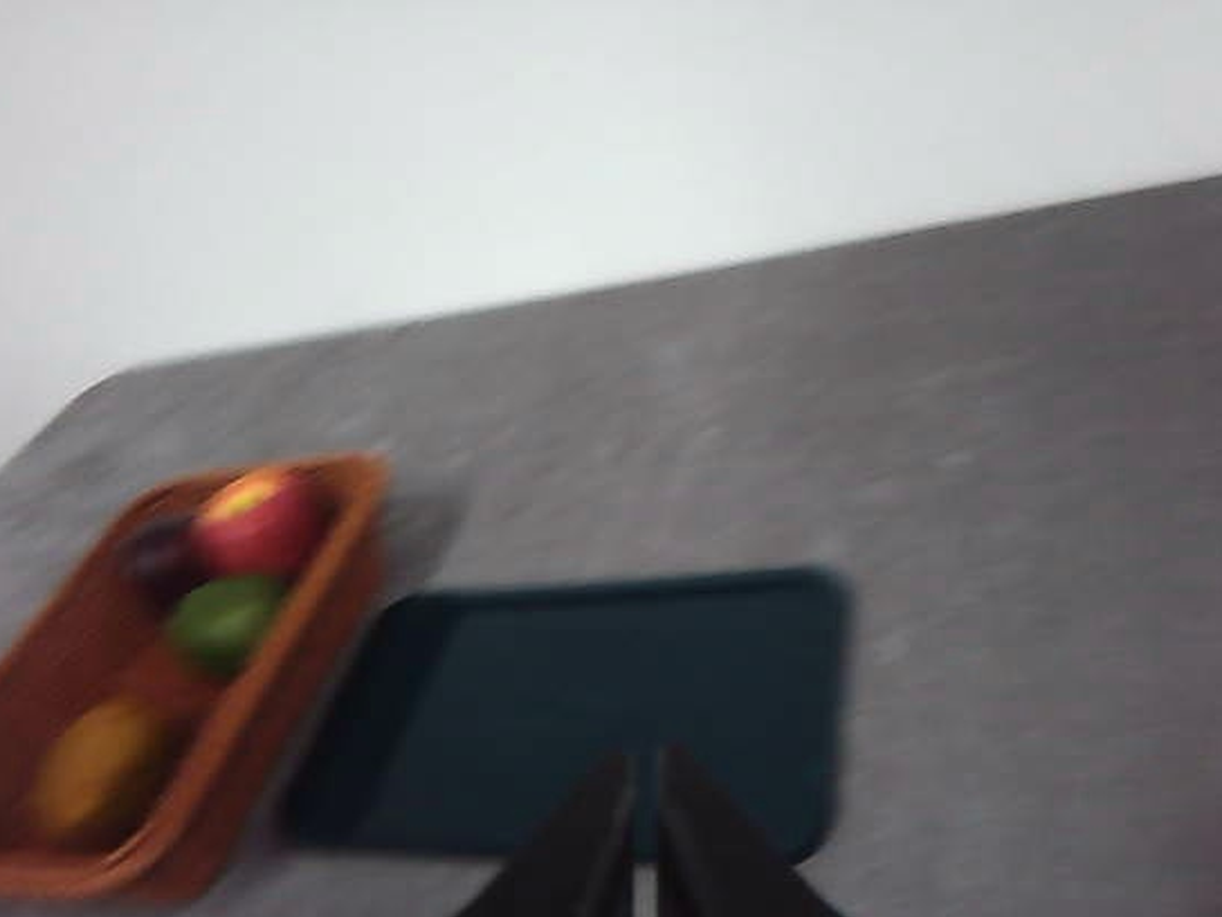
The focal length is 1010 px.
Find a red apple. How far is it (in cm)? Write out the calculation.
Pixel: (259, 527)
Endpoints: (196, 521), (324, 521)
Span in the image = 324 - 196 = 128 px
Real span: about 7.1 cm
Distance from the camera = focal length * real span / span in the image = 1010 * 7.1 / 128 = 56.0 cm
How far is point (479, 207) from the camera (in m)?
0.812
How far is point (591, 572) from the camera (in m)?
0.561
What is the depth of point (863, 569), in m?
0.500
